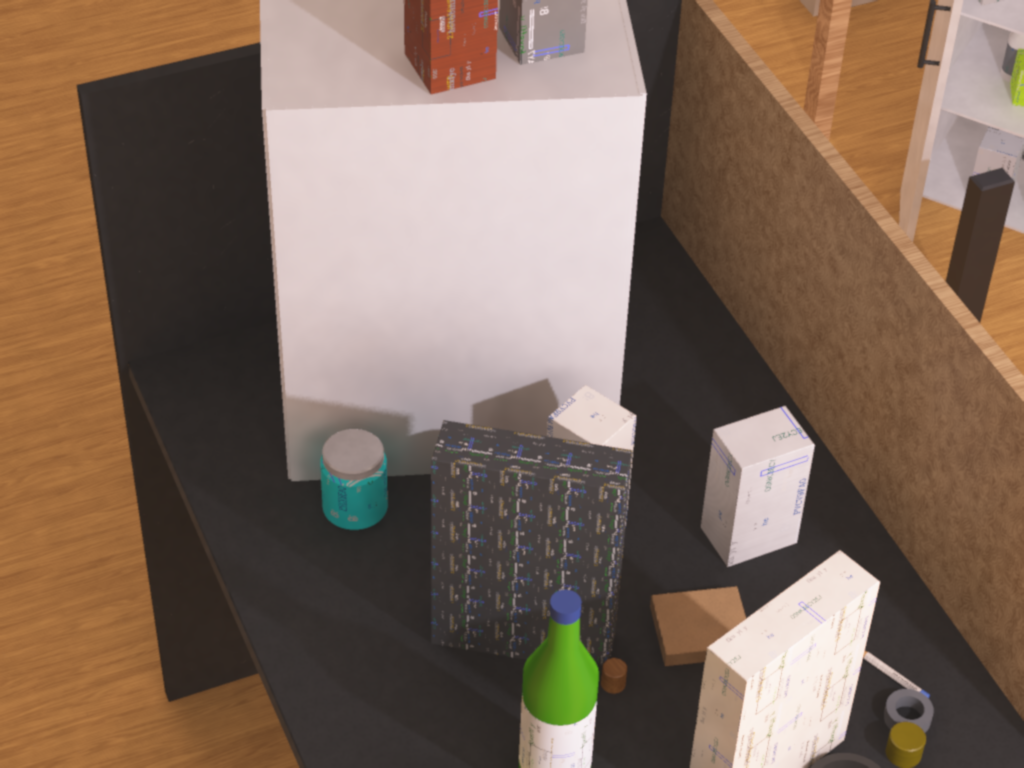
Give the depth of the box @ column 756, row 485 relative to the camera. Give it in metres. Digits only.
=> 2.46
Depth estimate for the point at column 364, row 230, please. Give it in metres. Digits only.
=> 2.35
Range to the jar @ column 354, row 479 in metres? Digits only.
=> 2.51
